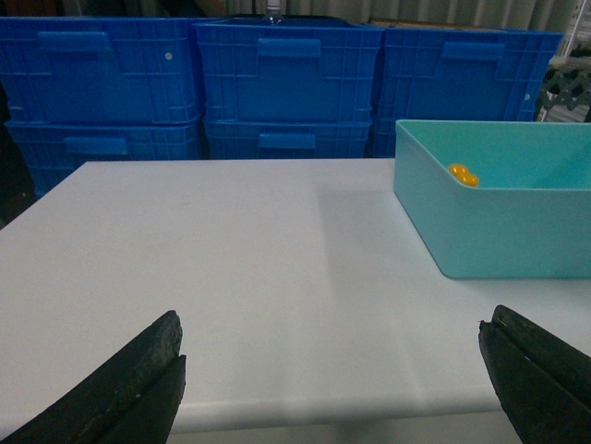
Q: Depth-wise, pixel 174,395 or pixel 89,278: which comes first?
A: pixel 174,395
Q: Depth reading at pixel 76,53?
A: 57.0 centimeters
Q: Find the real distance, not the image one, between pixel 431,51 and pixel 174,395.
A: 70.3 centimeters
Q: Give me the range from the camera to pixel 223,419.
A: 24.2 centimeters
